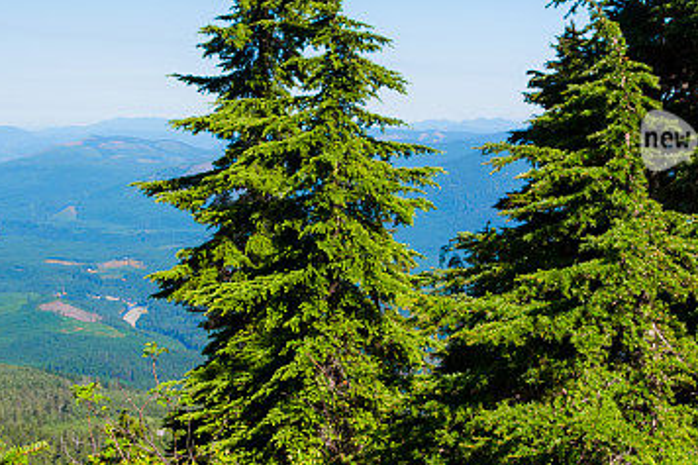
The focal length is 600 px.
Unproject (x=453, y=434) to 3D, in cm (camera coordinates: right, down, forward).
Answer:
(123, 242, 815)

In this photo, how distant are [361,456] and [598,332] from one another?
4649mm

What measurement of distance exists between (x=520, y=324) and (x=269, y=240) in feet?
18.1

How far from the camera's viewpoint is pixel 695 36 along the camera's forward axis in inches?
430

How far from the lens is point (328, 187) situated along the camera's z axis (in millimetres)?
10665

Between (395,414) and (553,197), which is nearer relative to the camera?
(553,197)

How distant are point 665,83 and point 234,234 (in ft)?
30.9

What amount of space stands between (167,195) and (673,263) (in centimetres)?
942

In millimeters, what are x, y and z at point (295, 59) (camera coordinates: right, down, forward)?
(-1241, -3823, 12487)

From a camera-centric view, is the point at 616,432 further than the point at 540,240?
No

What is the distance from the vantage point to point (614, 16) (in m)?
12.3

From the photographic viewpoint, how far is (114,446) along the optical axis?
8.51 meters

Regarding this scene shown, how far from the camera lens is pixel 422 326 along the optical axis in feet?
38.7

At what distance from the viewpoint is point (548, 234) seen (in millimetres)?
7772

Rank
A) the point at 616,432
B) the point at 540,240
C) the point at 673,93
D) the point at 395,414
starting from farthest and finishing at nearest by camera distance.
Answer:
the point at 673,93 → the point at 395,414 → the point at 540,240 → the point at 616,432

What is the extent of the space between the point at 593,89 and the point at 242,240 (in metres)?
8.04

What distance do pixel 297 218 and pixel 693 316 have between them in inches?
250

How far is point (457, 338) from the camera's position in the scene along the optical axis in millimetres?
7633

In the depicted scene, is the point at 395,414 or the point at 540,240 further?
the point at 395,414

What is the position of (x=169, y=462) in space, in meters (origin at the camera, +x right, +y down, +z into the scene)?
(-2.58, 3.10, 8.71)

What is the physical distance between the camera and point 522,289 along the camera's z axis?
24.5 feet

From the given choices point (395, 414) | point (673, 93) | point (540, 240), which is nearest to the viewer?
point (540, 240)

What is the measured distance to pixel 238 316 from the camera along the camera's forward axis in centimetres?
1321
